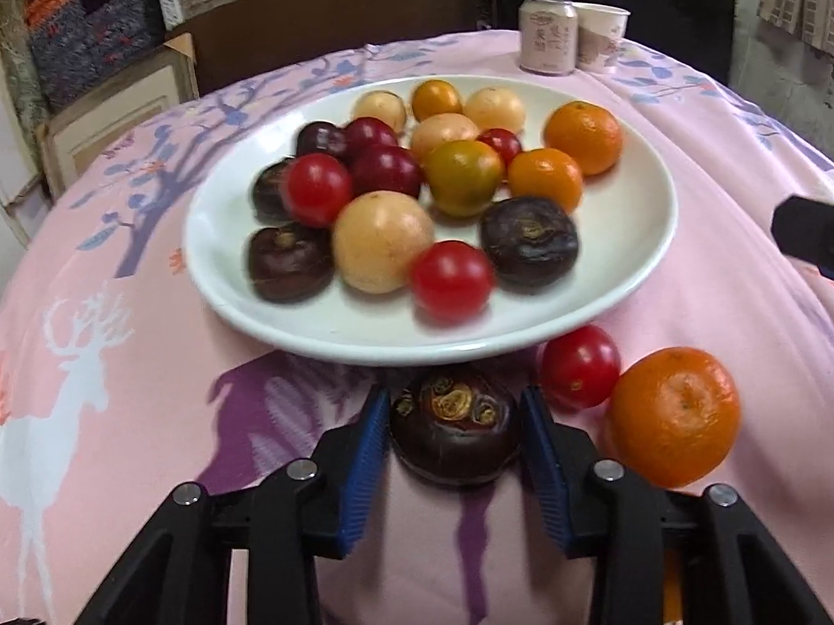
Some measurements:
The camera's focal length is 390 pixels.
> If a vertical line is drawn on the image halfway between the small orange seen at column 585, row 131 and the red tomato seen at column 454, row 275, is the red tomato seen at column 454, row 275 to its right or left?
Left
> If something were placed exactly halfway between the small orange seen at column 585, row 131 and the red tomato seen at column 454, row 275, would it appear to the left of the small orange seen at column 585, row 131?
Yes
